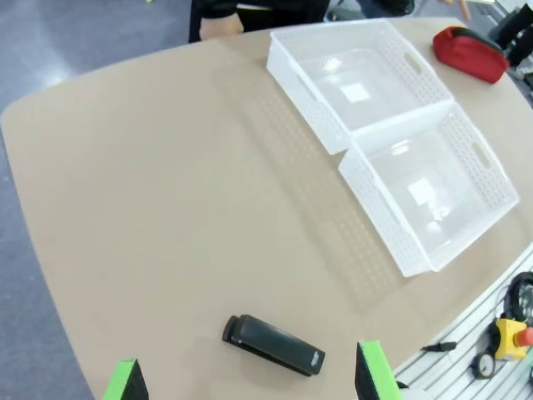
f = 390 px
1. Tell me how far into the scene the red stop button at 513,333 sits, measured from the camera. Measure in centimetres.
about 60.5 centimetres
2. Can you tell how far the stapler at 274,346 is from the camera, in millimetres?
about 415 millimetres
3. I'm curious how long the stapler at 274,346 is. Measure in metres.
about 0.122 metres
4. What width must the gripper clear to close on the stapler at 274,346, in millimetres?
about 37 millimetres
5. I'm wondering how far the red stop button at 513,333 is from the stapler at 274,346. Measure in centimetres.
about 58.0 centimetres
